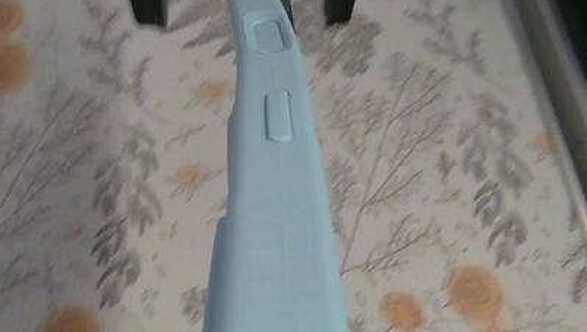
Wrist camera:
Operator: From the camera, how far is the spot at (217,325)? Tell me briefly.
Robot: 6.8 cm.
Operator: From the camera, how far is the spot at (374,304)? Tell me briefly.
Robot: 31.7 cm.
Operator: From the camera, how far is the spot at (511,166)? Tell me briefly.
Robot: 36.1 cm.
